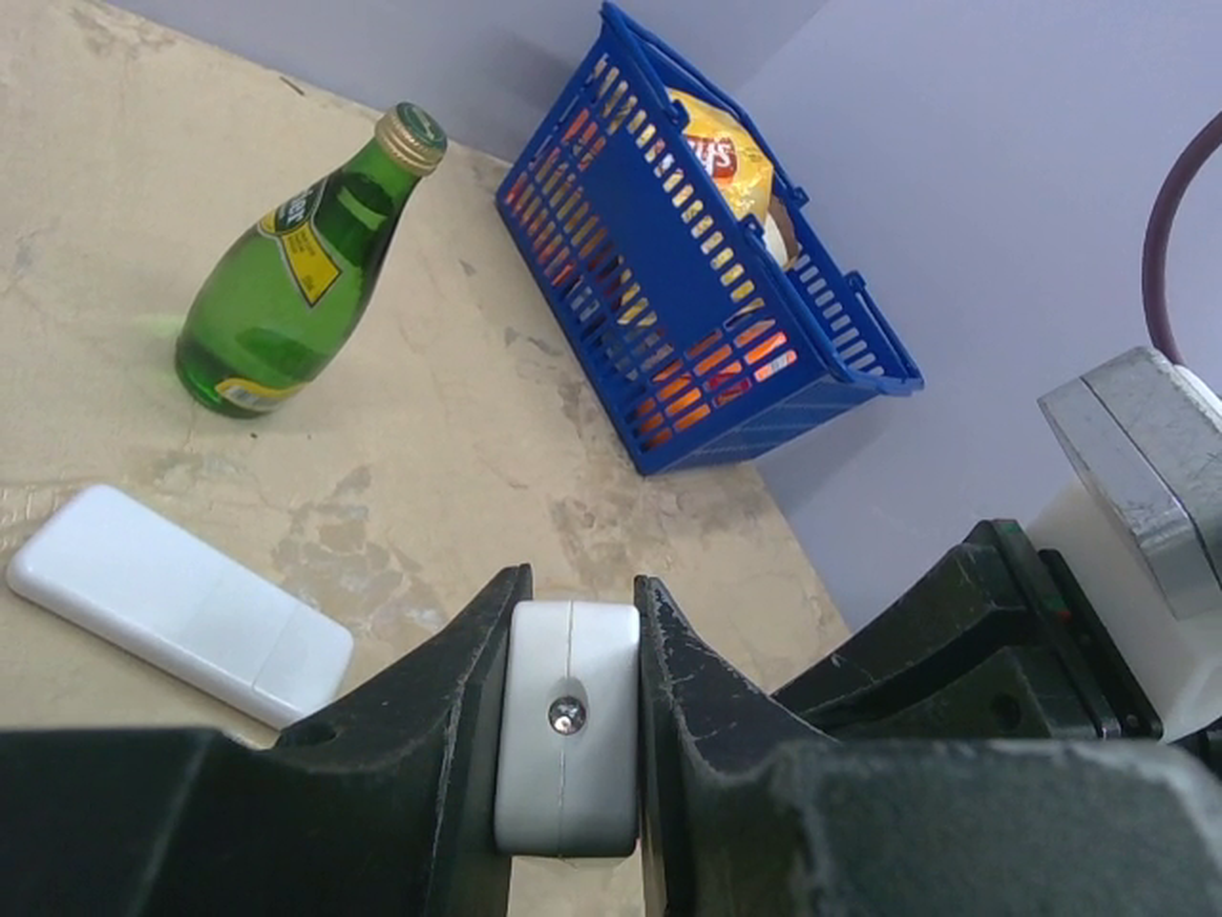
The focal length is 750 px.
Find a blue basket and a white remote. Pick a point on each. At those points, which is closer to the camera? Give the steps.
Blue basket: pixel (715, 352), depth ≈ 60.6 cm
White remote: pixel (107, 564), depth ≈ 29.3 cm
Depths: 29.3 < 60.6
Closer: white remote
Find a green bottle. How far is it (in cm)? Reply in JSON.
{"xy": [281, 300], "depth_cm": 33.6}
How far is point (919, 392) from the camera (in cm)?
80.1
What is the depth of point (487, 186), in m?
0.753
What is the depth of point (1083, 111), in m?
0.703
